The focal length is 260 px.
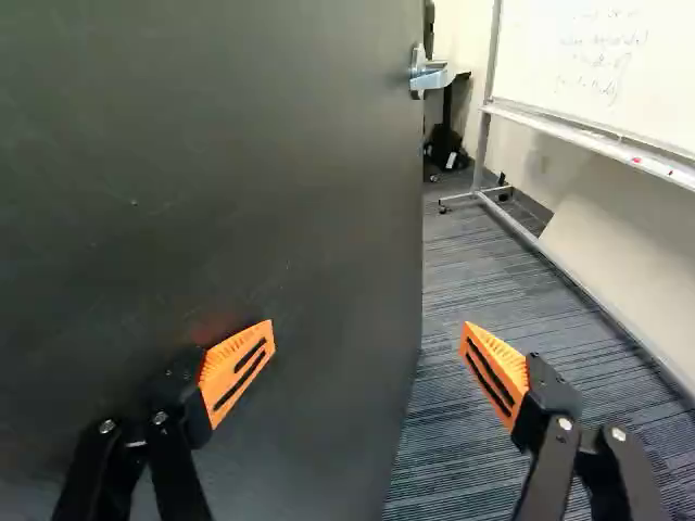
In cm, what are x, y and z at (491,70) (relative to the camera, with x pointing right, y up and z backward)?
(76.1, 113.9, -143.9)

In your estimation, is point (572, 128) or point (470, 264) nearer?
point (572, 128)

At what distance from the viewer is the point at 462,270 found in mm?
1448

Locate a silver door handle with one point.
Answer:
[431,74]

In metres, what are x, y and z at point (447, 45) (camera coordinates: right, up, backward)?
(0.865, 2.149, -2.418)

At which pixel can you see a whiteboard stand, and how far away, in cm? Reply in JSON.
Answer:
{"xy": [576, 135], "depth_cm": 96.2}

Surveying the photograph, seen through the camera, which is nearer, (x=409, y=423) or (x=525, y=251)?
(x=409, y=423)

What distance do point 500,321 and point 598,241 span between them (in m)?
0.554

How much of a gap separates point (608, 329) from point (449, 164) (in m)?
1.883

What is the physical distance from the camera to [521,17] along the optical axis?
1.157 meters

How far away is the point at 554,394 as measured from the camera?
0.115m

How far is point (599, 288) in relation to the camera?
1.122m

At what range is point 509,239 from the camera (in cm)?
158.7

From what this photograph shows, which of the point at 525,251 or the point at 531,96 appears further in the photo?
the point at 525,251

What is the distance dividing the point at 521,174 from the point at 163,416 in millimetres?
2195

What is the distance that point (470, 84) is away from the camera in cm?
219.9

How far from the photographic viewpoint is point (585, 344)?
40.11 inches

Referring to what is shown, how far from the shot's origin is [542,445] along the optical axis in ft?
0.304

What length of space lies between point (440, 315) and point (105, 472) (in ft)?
4.155
